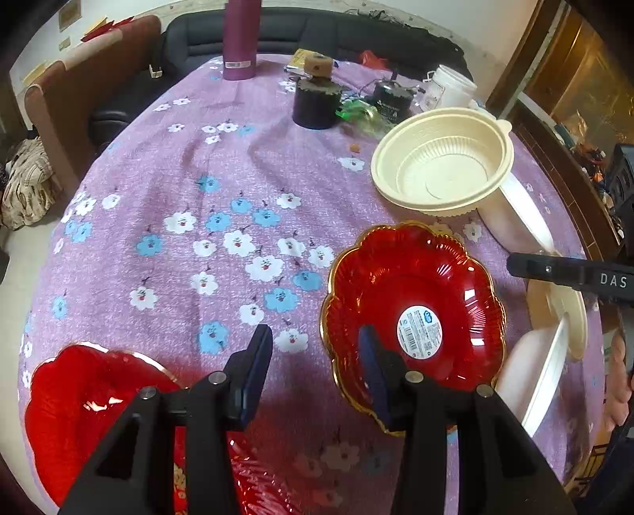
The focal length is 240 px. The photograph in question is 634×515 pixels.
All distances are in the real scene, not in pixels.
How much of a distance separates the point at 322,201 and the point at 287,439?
0.642 feet

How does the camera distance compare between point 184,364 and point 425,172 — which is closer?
point 184,364

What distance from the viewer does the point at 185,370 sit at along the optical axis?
135mm

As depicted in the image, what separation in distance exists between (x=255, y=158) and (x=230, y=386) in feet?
0.717

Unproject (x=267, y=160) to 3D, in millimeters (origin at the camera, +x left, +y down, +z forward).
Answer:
(50, -110, 231)

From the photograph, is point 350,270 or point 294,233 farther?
point 294,233

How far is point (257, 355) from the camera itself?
0.332 feet

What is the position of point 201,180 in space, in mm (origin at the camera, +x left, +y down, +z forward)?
(110, -83, 206)

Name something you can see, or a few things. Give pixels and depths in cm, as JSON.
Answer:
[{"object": "cream bowl", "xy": [442, 163], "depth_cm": 23.5}, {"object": "labelled red plate", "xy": [416, 313], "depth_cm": 18.3}, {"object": "floral tablecloth", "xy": [222, 166], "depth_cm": 21.8}]

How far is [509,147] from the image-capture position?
13.8 centimetres

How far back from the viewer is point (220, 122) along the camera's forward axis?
0.832ft

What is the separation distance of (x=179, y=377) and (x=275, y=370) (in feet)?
0.220

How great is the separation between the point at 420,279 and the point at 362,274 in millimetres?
56

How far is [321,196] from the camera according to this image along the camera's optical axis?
0.724 ft

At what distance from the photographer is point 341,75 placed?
1.199 feet

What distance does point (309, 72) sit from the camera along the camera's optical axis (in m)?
0.221

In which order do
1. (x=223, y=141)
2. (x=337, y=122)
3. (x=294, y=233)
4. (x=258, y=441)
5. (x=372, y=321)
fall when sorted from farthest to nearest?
(x=337, y=122), (x=223, y=141), (x=294, y=233), (x=372, y=321), (x=258, y=441)

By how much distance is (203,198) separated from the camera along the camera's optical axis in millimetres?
198
